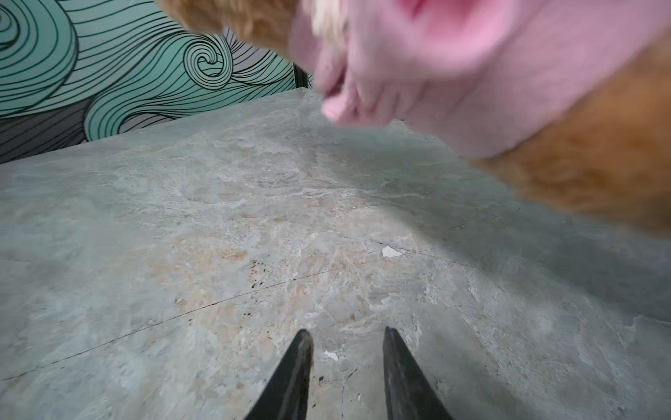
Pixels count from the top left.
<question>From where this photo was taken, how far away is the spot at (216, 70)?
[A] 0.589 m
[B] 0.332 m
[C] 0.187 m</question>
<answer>[A] 0.589 m</answer>
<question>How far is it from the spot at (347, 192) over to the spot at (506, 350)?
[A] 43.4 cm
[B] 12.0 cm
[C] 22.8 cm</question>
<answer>[C] 22.8 cm</answer>
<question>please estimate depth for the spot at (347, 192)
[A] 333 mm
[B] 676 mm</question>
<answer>[A] 333 mm</answer>
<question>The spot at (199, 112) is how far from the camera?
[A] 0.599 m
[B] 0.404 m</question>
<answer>[A] 0.599 m</answer>
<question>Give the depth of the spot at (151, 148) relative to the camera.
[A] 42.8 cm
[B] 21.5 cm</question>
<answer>[A] 42.8 cm</answer>
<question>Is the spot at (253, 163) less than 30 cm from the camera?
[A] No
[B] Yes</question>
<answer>[A] No</answer>
